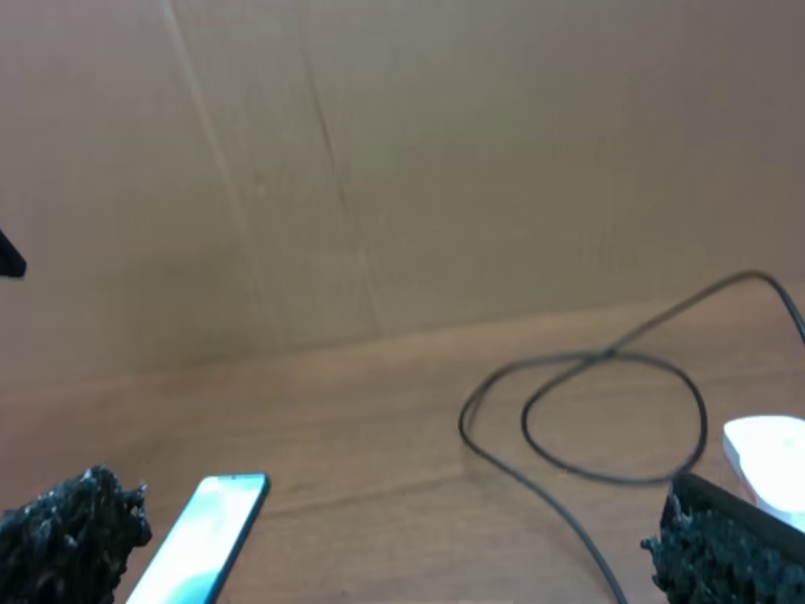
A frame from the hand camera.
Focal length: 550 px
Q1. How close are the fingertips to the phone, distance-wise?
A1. 16.8 inches

